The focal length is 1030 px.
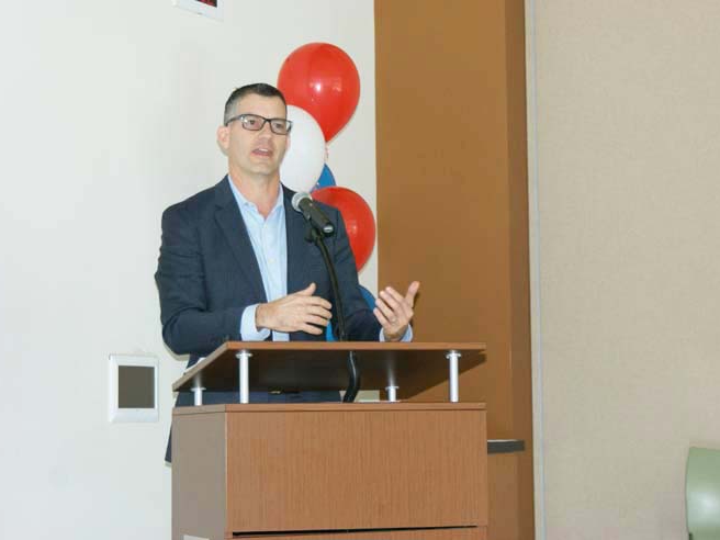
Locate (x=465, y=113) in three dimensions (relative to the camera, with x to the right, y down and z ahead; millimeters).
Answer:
(466, -688, 4521)

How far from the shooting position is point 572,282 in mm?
4293

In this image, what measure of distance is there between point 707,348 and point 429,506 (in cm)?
213

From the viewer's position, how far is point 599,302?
4.19 metres

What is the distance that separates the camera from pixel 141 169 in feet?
12.7

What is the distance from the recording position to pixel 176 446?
2434 millimetres

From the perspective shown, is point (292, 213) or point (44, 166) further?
point (44, 166)

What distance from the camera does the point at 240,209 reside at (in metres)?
2.88

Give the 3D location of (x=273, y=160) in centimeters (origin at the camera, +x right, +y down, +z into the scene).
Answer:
(-24, -30, 285)

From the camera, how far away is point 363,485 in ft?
6.61

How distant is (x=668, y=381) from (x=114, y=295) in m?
2.11

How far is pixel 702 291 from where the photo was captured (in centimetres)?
388

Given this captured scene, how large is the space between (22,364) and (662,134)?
254cm

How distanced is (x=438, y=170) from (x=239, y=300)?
2.11 m

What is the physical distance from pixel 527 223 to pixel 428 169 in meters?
0.53

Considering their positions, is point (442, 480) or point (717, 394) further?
point (717, 394)

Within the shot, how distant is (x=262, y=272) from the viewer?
280 cm

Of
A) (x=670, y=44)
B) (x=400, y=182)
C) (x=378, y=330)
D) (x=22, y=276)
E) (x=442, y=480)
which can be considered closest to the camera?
(x=442, y=480)

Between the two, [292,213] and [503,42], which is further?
[503,42]

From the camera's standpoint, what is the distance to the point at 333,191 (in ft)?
13.3

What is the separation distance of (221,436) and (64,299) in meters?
1.77

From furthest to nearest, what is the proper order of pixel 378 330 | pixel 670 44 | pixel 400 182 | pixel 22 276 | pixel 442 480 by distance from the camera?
pixel 400 182
pixel 670 44
pixel 22 276
pixel 378 330
pixel 442 480

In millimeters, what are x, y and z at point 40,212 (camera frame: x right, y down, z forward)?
(-1086, -196, 3510)
